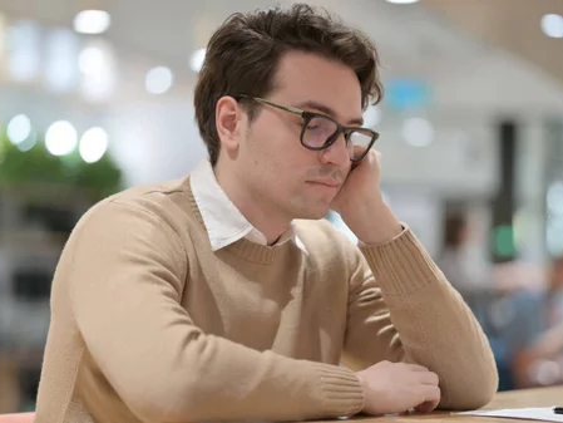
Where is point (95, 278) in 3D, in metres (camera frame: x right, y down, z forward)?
(-0.27, 0.10, 1.55)

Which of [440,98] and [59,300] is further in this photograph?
[440,98]

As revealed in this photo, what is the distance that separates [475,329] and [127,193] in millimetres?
651

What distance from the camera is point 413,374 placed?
172 centimetres

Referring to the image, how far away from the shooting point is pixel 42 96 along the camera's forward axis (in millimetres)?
10250

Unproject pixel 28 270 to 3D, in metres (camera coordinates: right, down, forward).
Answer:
(-2.04, 0.47, 8.65)

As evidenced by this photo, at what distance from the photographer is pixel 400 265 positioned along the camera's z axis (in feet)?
5.96

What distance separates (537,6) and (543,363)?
2.72 m

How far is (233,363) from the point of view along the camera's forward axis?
1.44m

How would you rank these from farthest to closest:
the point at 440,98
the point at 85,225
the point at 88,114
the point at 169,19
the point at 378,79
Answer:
1. the point at 440,98
2. the point at 88,114
3. the point at 169,19
4. the point at 378,79
5. the point at 85,225

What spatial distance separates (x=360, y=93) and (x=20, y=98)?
28.4 ft

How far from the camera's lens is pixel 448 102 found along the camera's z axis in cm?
1315

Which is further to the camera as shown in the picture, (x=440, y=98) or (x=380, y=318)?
(x=440, y=98)

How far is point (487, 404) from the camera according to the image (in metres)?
1.93

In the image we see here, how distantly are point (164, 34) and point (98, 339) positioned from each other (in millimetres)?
7996

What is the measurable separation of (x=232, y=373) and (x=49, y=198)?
751cm

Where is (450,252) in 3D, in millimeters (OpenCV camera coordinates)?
(1421, 347, 8939)

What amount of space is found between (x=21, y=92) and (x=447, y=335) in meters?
8.72

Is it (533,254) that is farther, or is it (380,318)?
(533,254)

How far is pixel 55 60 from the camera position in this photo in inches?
369

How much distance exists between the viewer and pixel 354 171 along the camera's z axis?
1.90 meters

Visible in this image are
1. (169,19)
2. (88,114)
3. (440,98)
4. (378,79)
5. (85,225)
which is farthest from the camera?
(440,98)

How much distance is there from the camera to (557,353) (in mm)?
8491
